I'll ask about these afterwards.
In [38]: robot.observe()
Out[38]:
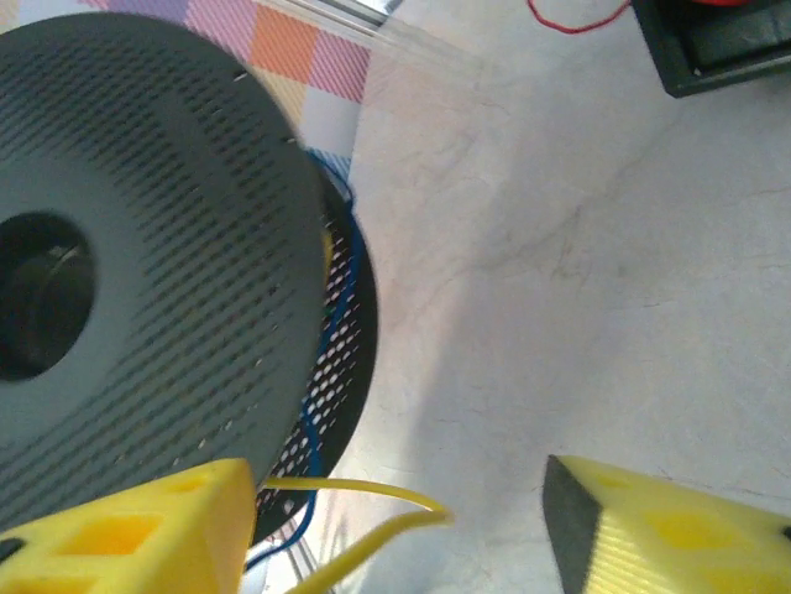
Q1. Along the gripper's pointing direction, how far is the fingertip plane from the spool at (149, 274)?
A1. Approximately 5.6 cm.

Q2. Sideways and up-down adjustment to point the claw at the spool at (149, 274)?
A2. Slide 6.9 cm left and 1.9 cm up.

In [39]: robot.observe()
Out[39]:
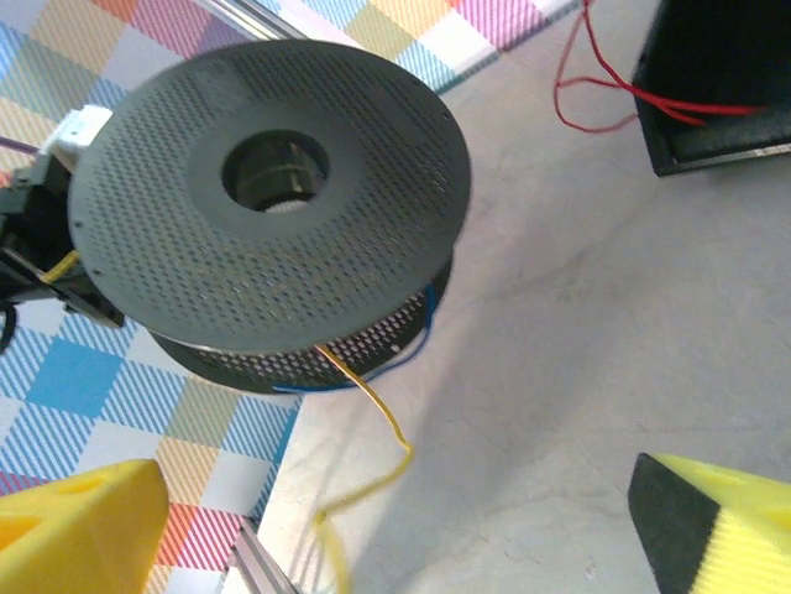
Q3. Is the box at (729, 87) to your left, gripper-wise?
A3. No.

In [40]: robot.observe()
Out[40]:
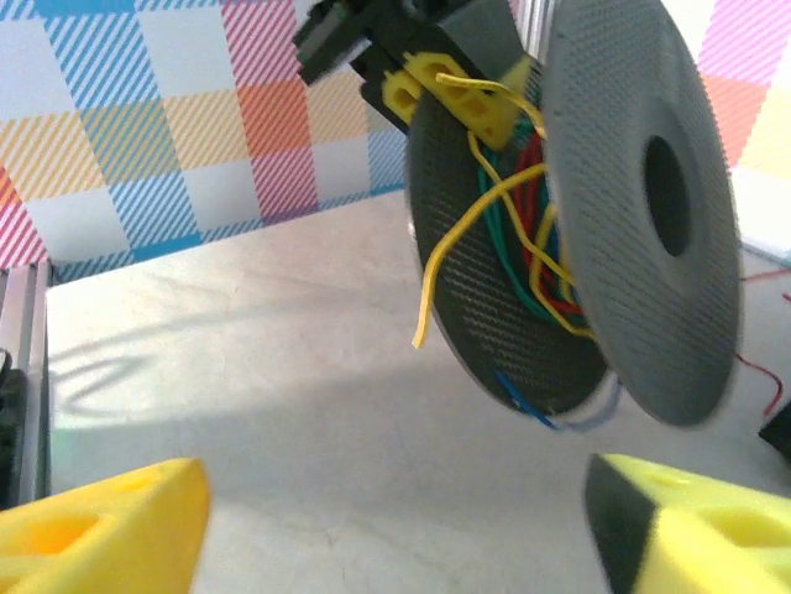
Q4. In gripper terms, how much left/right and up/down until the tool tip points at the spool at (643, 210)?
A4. 9.4 cm right and 2.2 cm up, then it's aligned.

